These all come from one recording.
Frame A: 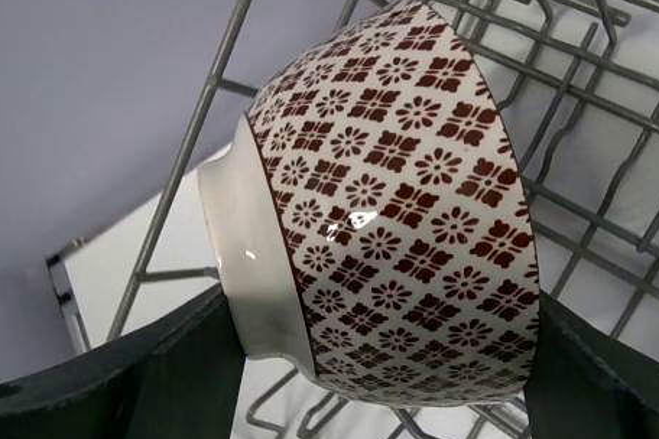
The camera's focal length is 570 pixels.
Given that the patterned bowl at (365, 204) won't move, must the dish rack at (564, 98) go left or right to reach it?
left
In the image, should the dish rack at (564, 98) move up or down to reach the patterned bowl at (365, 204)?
down
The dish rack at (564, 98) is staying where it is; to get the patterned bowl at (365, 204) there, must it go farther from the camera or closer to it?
farther
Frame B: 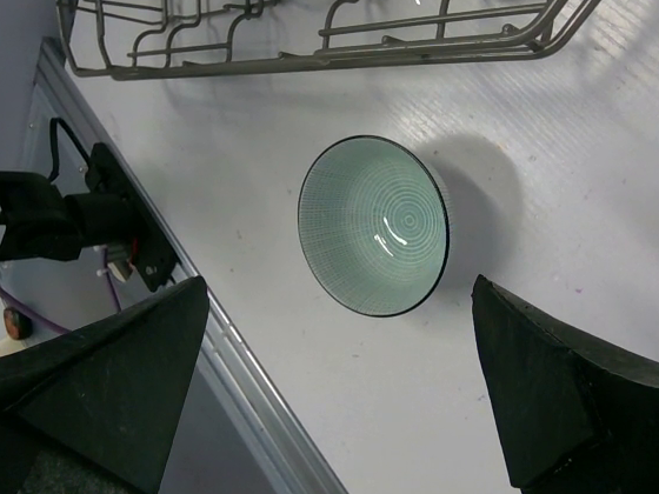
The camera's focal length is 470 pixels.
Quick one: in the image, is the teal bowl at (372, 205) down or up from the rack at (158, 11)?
down
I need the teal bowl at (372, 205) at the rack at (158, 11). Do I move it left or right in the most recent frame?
left
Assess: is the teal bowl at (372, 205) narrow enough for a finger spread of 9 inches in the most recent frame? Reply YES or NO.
YES
